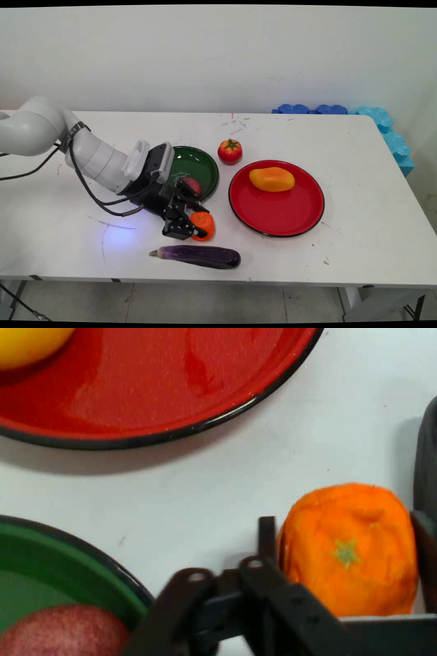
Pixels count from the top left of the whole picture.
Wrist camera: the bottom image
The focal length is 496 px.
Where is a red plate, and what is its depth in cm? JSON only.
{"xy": [207, 358], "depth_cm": 28.5}
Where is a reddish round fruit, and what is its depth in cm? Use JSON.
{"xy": [61, 642], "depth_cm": 17.6}
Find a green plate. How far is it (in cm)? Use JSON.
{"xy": [49, 551], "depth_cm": 21.0}
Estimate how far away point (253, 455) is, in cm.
26.4
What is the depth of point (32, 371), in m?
0.275
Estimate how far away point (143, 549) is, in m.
0.239
